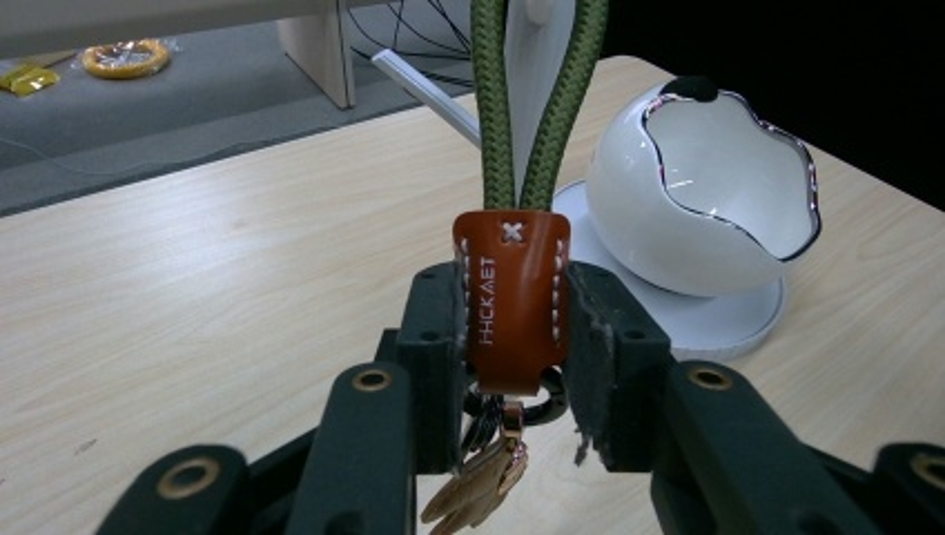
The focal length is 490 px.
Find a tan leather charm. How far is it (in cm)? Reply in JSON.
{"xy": [513, 241], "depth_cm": 8.7}
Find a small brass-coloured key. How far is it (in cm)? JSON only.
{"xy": [471, 495], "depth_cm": 9.6}
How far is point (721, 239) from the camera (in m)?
0.237
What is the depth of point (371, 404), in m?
0.063
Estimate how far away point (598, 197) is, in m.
0.282
